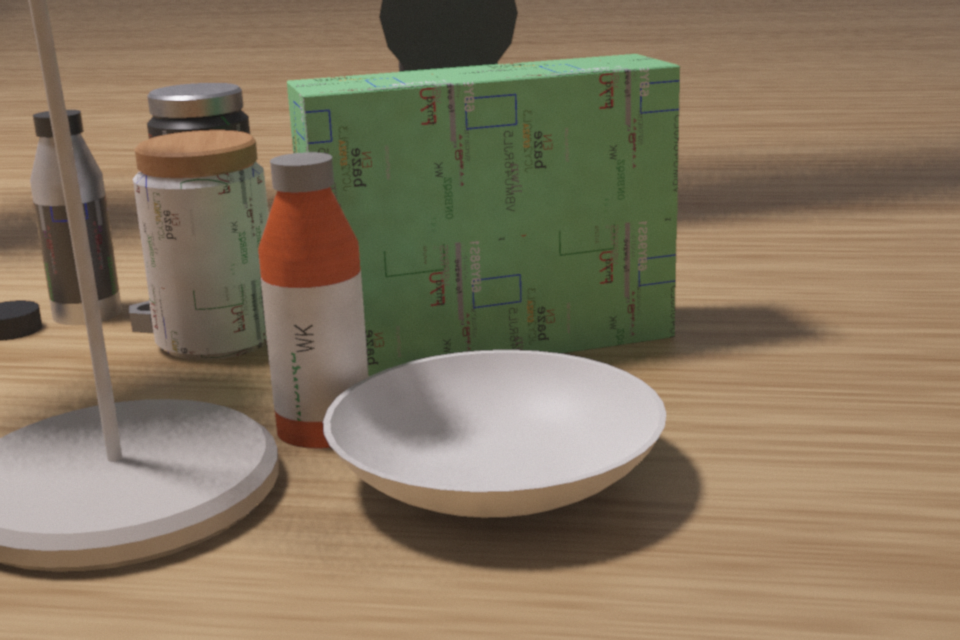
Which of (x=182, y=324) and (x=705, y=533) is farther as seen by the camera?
(x=182, y=324)

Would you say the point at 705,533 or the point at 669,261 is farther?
the point at 669,261

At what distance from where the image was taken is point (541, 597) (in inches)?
18.58

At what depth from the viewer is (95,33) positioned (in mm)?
2671

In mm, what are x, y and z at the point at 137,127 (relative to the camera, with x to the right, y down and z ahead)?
(-432, -243, 1512)

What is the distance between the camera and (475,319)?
2.281 ft

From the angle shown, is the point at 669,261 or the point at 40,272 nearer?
the point at 669,261

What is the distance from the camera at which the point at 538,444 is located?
23.37 inches

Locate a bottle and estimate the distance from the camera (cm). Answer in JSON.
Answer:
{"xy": [310, 298], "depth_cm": 58.1}

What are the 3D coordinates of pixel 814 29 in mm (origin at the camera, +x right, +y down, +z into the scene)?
(630, -547, 2257)

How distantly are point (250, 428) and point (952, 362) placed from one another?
0.396 meters

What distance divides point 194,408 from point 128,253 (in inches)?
15.16

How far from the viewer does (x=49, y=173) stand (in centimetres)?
76.9

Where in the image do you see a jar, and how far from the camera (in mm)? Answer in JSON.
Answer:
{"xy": [203, 241], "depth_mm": 700}

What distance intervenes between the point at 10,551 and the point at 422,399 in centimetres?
21.1

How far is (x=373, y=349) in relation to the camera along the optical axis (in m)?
0.682

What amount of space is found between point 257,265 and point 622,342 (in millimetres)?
226

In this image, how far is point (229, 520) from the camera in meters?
0.525

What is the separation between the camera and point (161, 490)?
0.531 meters
